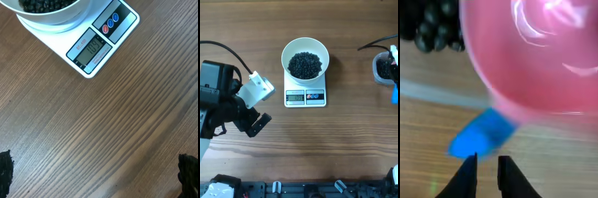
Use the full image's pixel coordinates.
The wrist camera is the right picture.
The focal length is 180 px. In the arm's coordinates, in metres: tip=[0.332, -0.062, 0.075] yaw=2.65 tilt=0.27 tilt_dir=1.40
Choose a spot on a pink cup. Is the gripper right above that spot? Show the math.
Pink cup: at (569, 55)
Going straight down, the gripper lands at: (482, 78)
Offset right in the image ≈ 0.074 m
Offset up in the image ≈ 0.021 m
Image right, in the arm's axes = (cos(yaw), sin(yaw)) = (cos(2.65), sin(2.65)) = (-0.882, 0.472)
Image up, in the arm's axes = (-sin(yaw), cos(yaw)) = (-0.472, -0.882)
Move = offset right × image right + offset up × image up = 0.074 × (-0.882, 0.472) + 0.021 × (-0.472, -0.882) = (-0.075, 0.016) m
Target = tip + move = (0.332, -0.062) + (-0.075, 0.016) = (0.257, -0.046) m
Length of the move = √((-0.075)² + 0.016²) = 0.077 m
Lined up (within 0.02 m)? 0.077 ≥ 0.02, so no
